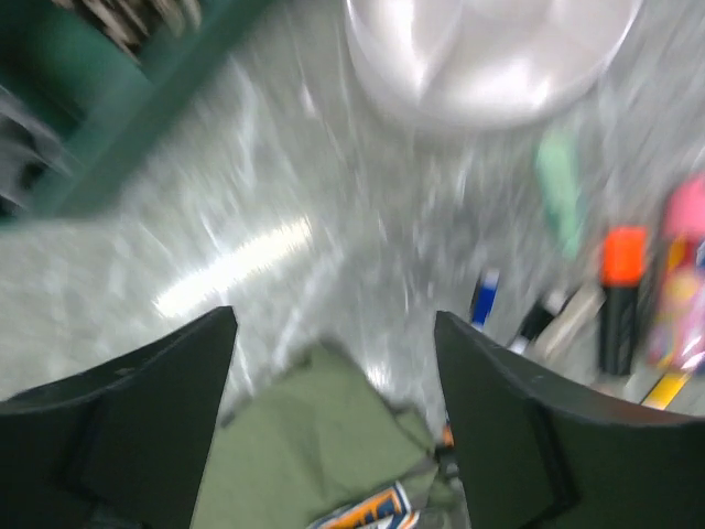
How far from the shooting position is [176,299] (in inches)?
12.37

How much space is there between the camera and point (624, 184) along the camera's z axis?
30.9 cm

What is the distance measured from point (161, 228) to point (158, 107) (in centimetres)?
8.8

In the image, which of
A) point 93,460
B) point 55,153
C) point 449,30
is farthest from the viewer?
point 449,30

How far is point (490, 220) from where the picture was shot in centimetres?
31.0

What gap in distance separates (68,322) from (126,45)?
0.199 metres

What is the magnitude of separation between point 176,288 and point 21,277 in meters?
0.115

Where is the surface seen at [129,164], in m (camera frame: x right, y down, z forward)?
(-0.147, -0.068, 0.284)

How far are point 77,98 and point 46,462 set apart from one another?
0.321 meters

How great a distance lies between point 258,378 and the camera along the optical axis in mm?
318

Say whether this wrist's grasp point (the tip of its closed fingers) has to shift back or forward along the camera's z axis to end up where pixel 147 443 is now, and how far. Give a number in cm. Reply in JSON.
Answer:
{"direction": "back", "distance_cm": 6.4}

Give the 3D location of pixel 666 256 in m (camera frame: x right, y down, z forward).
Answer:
(0.217, -0.008, 0.292)

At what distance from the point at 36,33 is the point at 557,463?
384mm

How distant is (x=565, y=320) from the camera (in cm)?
29.8

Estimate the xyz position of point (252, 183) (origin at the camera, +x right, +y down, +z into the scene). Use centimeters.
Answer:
(-7.0, -6.0, 30.9)

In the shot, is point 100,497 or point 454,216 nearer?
point 100,497

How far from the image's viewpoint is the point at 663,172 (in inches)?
12.14

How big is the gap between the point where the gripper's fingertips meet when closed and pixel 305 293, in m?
0.167

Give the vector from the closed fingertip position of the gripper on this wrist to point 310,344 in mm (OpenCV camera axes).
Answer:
(-24, 39, 167)

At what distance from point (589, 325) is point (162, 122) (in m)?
0.331

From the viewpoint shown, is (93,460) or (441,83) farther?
(441,83)

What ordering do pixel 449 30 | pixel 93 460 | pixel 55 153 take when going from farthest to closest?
pixel 449 30
pixel 55 153
pixel 93 460

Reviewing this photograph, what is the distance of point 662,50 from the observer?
303 millimetres

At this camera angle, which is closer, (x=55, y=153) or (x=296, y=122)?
(x=55, y=153)

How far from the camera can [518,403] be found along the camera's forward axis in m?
0.074

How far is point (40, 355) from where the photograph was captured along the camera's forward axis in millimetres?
317

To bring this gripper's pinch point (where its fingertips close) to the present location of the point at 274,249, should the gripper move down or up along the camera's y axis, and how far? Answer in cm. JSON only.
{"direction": "up", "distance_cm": 3.0}
